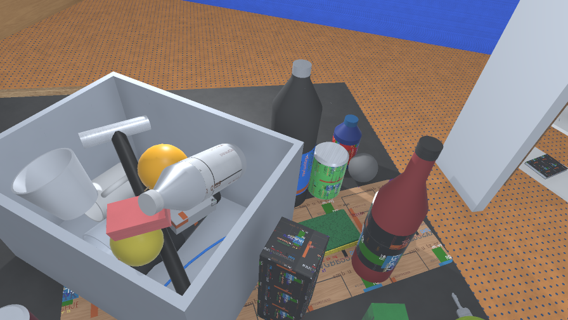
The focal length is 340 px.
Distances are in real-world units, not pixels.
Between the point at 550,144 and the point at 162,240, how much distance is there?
246.3 centimetres

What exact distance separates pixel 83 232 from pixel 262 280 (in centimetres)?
39.0

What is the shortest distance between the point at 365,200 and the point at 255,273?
1.034ft

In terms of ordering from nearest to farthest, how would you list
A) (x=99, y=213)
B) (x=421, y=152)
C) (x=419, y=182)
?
(x=421, y=152) < (x=419, y=182) < (x=99, y=213)

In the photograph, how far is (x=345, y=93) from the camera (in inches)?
41.80

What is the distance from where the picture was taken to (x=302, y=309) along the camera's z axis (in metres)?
0.469

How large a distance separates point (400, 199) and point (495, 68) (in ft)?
4.307

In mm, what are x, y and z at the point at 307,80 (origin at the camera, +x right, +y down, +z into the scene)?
(38, -128, 543)

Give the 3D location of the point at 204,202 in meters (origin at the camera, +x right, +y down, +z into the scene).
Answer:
(-0.141, 0.076, 0.601)

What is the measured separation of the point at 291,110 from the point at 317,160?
0.517 ft

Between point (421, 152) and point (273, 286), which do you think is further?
point (273, 286)

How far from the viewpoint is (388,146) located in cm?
198.7

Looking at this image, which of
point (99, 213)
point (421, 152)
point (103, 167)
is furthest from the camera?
point (103, 167)

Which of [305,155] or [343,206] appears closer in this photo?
[305,155]

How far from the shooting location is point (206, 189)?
18.41 inches

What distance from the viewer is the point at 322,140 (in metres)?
0.889

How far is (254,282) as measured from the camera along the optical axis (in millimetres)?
575

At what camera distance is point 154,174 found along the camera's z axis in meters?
0.520

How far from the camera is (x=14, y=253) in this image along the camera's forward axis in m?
0.585

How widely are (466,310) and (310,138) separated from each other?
0.399 meters

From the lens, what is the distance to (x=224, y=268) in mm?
402

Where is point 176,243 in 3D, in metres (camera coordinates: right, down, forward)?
(-0.187, 0.145, 0.590)

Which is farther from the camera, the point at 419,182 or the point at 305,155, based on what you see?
the point at 305,155
